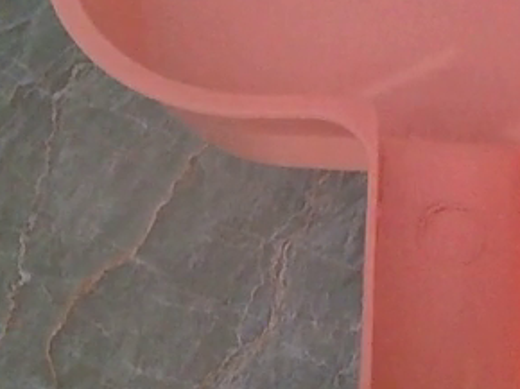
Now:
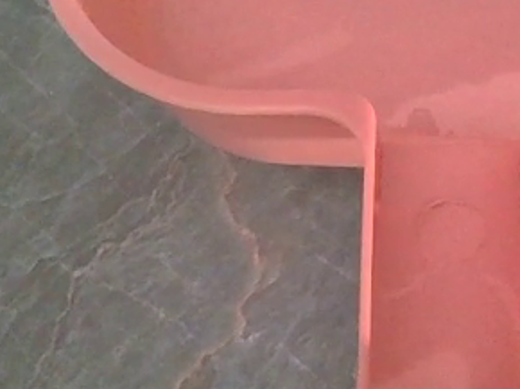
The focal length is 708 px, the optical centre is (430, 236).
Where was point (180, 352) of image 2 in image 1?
[168, 157]
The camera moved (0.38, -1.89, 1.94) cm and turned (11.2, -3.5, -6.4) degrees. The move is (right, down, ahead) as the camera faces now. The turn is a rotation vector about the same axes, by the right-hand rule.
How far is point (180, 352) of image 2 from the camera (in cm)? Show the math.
Same point in image 1: (168, 157)
Lens distortion: small
With the camera's turn undone = (168, 157) rotated by (-11.2, 3.5, 6.4) degrees = (220, 270)
Parallax in y = 270 - 352 = -82 px
Pixels from centre = 270 - 236 = 34 px
Depth = (focal length * move down - pixels from centre * move ahead) / parallax = (708 * (-1.89) - 34 * 1.94) / (-82) = (-1338.12 - 65.96) / (-82) = -1404.08 / (-82) = 17.1 cm
